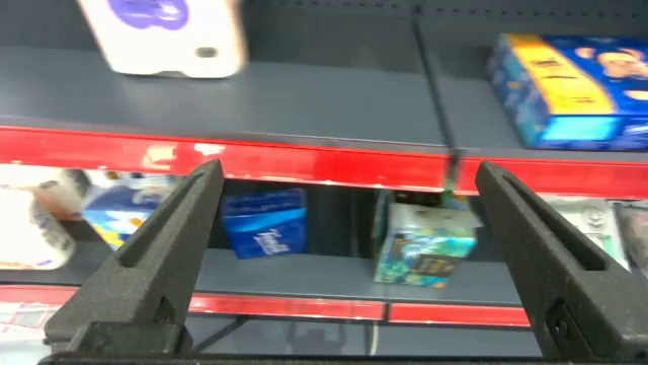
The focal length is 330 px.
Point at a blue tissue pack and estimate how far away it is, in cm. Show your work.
Location: (265, 225)
Opposite edges: (225, 229), (305, 220)
Apparent size = sqrt((305 - 225)**2 + (229 - 220)**2) = 81 px
Physical size ~ 14.7 cm
Distance from the camera = focal length * physical size / apparent size = 330 * 14.7 / 81 = 59.9 cm
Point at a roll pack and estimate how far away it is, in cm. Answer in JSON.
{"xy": [167, 34], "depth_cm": 35.6}
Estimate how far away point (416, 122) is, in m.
0.363
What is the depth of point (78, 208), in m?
0.716
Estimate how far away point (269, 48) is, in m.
0.449
